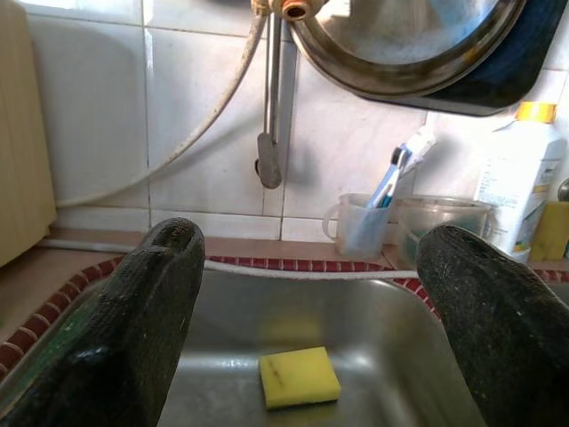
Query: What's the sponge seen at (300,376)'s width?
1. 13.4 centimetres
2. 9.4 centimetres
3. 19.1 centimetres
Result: 2.
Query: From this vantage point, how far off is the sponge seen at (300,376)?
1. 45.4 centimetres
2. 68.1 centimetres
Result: 1.
